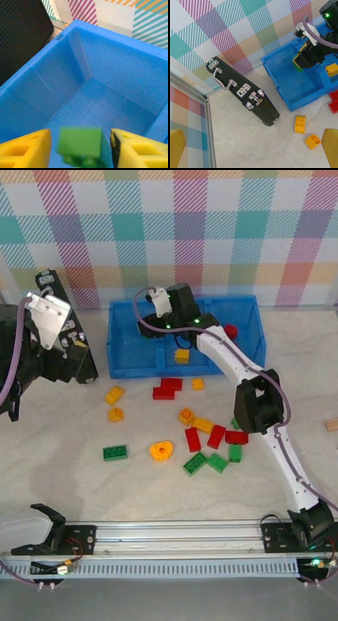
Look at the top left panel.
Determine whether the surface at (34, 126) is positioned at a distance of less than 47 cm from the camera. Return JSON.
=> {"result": true}
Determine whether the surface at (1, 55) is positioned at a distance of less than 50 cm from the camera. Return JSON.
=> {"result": true}
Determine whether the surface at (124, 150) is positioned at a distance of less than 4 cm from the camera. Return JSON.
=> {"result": false}
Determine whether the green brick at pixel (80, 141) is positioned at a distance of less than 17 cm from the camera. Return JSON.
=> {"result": true}
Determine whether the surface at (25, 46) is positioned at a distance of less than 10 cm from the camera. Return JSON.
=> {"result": false}
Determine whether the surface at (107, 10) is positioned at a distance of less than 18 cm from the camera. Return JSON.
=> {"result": false}
